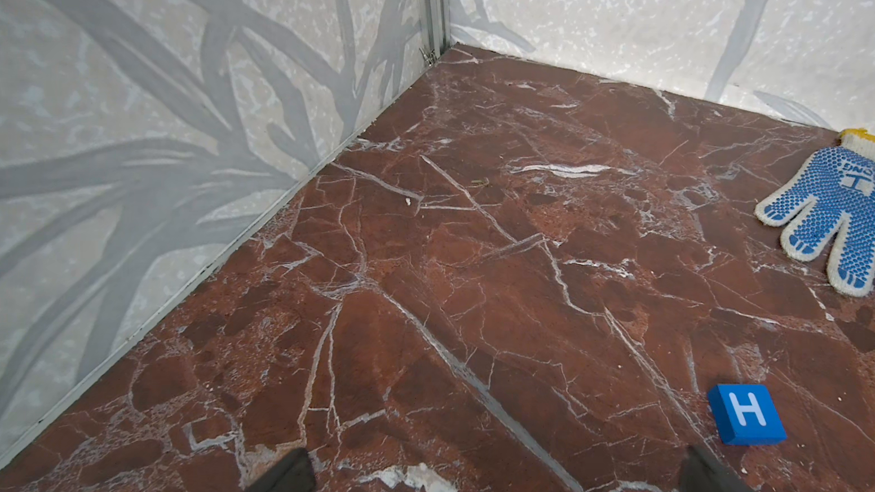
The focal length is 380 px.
If the camera's view of one object were obstructed by the other after lining them up, which would be doing the obstructing, the blue cube at [745, 412] or the glove? The blue cube
If this scene were split into depth-ordered layers for compositing, would the layer for the glove sit above the layer for the blue cube at [745, 412]? No
In photo terms, if a rope tied to the glove is pulled leftwards, does the glove move toward the centre or away from the centre? Toward the centre
Measuring the blue cube at [745, 412]'s sideways offset from the gripper along the camera's left-to-right axis, is it negative or positive? Positive
If the robot turns its camera a little to the left, does the glove move toward the middle of the view? No
